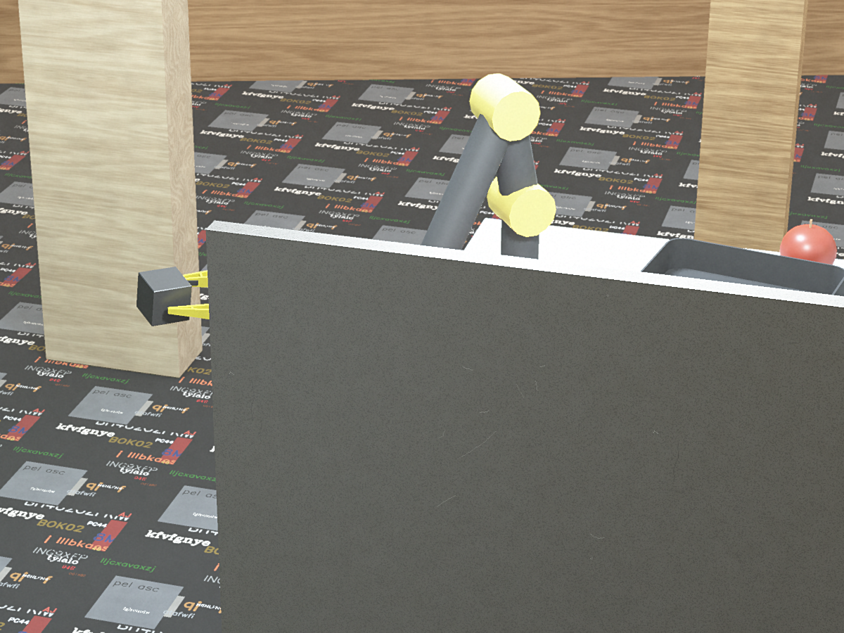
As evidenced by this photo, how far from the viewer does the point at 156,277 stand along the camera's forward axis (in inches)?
86.49

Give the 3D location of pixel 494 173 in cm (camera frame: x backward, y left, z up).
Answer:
(-226.6, -7.8, 15.5)

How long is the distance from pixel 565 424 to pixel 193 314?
61.1 cm

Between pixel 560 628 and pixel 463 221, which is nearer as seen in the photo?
pixel 560 628

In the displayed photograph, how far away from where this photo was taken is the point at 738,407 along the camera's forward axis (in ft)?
5.41

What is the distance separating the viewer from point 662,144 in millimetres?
5210

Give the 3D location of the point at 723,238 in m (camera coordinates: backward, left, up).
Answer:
(-3.789, -0.547, 0.142)

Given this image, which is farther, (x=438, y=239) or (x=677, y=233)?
(x=677, y=233)

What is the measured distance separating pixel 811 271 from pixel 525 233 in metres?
0.37

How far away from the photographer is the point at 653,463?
1.69 metres

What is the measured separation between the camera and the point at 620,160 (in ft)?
16.77

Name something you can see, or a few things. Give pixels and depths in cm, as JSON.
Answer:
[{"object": "block", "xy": [162, 295], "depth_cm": 217.9}]

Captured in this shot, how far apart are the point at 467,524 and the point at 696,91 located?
394.3cm

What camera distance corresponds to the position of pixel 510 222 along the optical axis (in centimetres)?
229.9

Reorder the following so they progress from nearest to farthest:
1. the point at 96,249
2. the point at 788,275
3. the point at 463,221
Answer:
the point at 463,221 < the point at 788,275 < the point at 96,249

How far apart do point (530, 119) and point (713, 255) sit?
14.41 inches

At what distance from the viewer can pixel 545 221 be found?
91.18 inches

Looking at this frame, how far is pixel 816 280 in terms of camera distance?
245.6 cm
